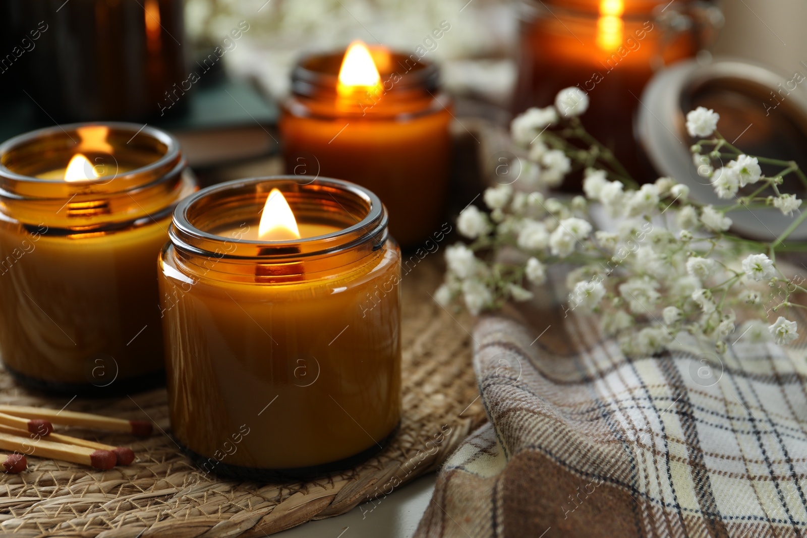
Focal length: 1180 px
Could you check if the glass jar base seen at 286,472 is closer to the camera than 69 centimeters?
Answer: yes
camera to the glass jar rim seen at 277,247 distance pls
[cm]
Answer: Its depth is about 33.4 centimeters.
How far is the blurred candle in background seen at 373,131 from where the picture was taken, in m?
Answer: The depth is 0.488 meters.
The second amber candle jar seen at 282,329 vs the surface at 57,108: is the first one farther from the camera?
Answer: no
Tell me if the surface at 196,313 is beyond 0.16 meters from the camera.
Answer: yes
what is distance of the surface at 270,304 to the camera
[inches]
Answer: Close to 13.2 inches.
